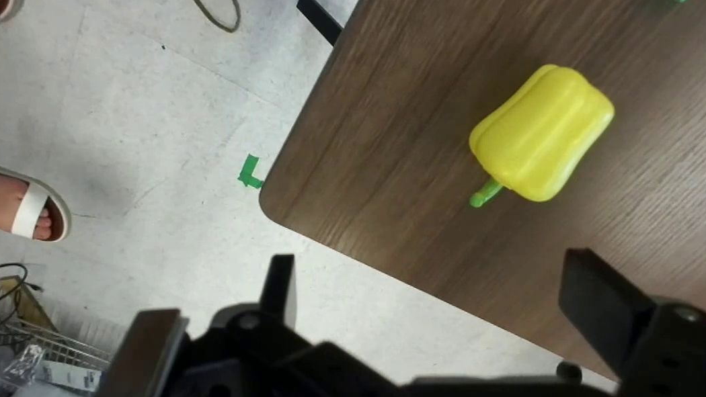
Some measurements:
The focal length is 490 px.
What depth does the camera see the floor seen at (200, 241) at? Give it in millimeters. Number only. 1226
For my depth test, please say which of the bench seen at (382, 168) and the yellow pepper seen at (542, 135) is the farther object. bench
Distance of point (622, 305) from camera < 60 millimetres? No.
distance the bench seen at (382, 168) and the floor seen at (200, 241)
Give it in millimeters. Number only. 1032
